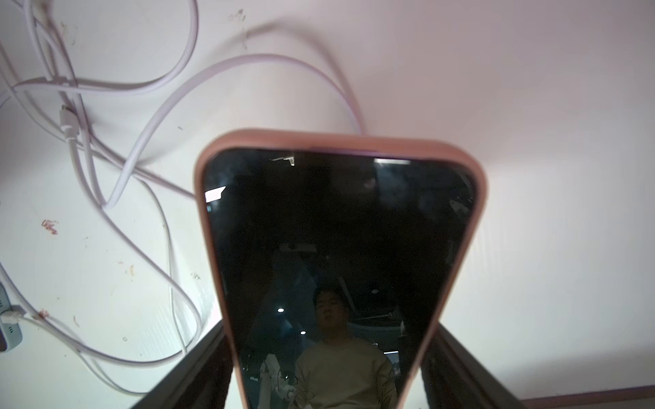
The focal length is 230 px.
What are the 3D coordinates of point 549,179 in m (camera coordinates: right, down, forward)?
(0.154, -0.014, 0.156)

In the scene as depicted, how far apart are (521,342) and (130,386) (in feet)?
1.211

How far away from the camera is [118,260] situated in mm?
206

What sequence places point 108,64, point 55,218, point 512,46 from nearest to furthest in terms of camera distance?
point 512,46 < point 108,64 < point 55,218

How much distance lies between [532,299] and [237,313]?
21.6 cm

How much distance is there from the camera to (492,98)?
0.150 m

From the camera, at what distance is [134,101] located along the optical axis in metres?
0.174

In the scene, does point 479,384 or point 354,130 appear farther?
point 354,130

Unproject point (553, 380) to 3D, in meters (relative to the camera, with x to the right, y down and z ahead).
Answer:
(0.189, 0.137, 0.188)

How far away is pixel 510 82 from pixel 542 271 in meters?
0.129

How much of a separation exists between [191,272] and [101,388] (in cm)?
17.8

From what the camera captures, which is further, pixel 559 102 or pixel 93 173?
pixel 93 173

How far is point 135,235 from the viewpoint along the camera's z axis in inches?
7.81

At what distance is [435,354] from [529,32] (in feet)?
0.593

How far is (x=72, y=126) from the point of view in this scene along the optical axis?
0.594 ft

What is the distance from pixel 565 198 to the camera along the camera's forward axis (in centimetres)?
15.8

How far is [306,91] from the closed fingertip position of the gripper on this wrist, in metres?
0.139

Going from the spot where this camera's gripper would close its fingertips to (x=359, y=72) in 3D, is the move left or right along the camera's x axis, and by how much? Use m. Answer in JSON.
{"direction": "right", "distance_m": 0.024}

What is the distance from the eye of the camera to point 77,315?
22.4cm

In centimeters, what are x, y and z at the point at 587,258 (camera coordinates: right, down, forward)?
(19.0, 3.8, 16.5)

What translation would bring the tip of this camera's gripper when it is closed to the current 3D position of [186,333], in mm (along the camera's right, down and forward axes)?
(-130, 64, 120)

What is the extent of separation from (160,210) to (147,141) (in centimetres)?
5.2

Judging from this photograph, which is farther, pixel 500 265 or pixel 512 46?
pixel 500 265

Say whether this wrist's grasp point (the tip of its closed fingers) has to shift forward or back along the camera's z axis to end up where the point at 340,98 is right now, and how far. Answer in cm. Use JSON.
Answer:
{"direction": "forward", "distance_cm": 6.4}

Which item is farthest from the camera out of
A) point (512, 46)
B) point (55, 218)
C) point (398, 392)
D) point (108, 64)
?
point (55, 218)

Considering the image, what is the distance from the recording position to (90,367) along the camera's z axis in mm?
236

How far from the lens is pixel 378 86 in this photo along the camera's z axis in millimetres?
155
